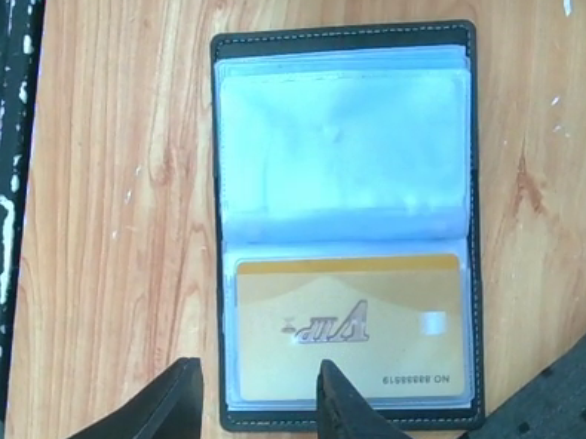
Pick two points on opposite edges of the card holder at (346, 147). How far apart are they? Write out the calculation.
Real span: about 10.3 cm
Edges: (215, 228), (479, 224)
Span in the image = sqrt((479 - 215)^2 + (228 - 224)^2) = 264 px
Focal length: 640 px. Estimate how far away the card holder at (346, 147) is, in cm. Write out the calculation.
Distance from the camera = focal length * real span / span in the image = 640 * 10.3 / 264 = 25.0 cm
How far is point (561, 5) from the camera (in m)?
0.25
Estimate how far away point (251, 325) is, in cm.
24.8
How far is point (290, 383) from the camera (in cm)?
24.7
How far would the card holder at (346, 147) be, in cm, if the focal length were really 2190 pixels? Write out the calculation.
Distance from the camera = focal length * real span / span in the image = 2190 * 10.3 / 264 = 85.4 cm
